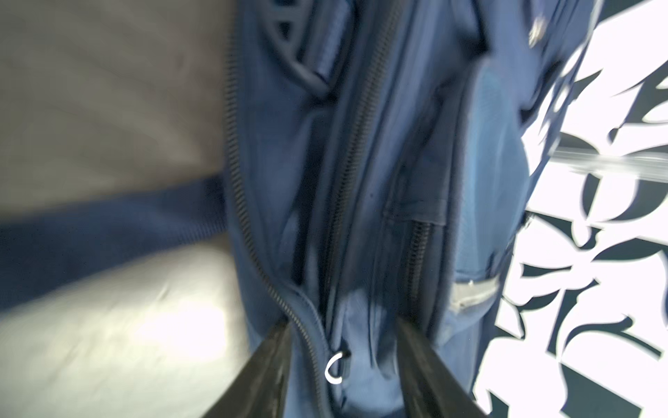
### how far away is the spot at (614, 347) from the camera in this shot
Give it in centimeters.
The depth is 53.3cm.

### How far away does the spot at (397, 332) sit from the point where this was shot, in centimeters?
The camera is 8.7cm from the spot at (397, 332).

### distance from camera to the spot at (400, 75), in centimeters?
About 8.1cm from the camera.

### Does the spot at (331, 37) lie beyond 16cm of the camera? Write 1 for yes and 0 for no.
0

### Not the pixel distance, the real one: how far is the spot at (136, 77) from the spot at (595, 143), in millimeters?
It comes to 849mm.

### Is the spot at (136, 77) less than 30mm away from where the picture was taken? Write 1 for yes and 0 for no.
0

